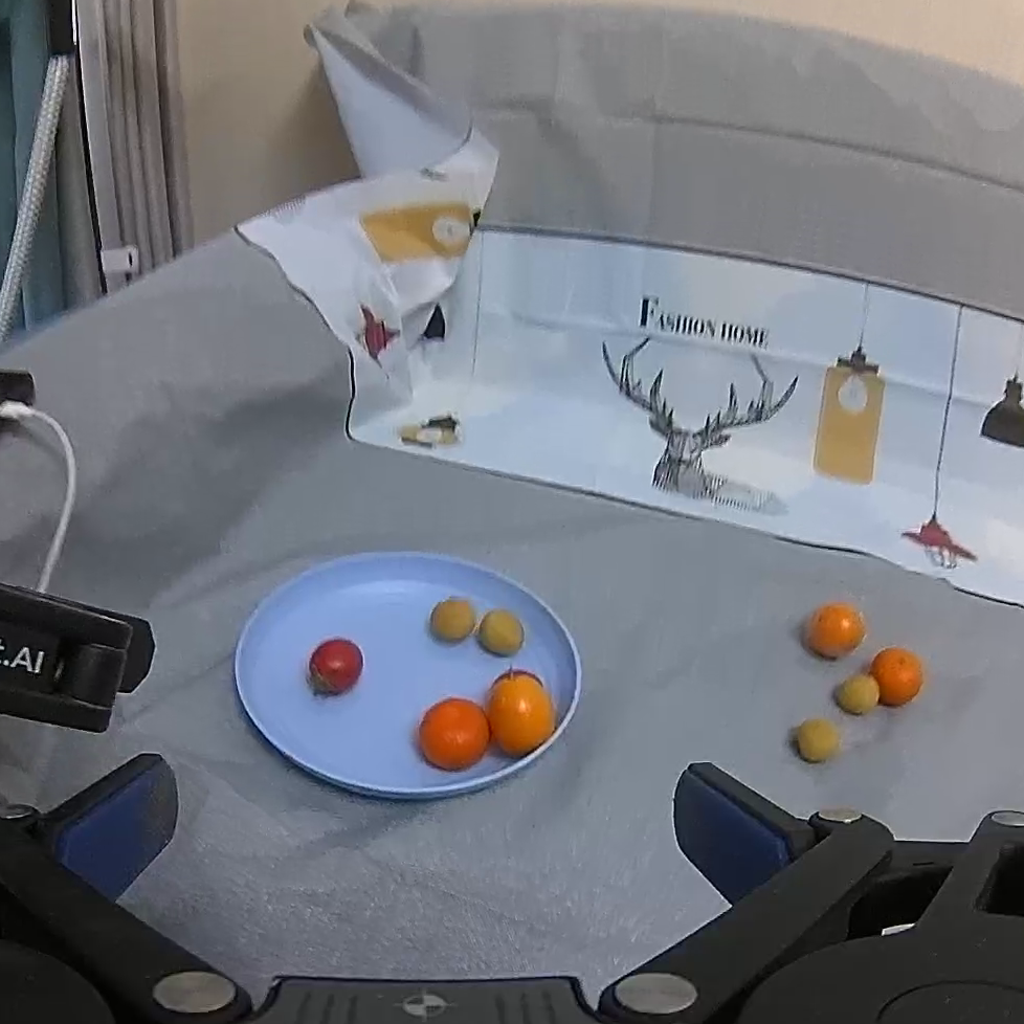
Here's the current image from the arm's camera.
To reach the horizontal middle of the picture, the yellow fruit @ [815, 739] must slide left.
Which way the large orange @ [518, 706] moves to reach the blue plate @ [356, 739], left or right in the image: left.
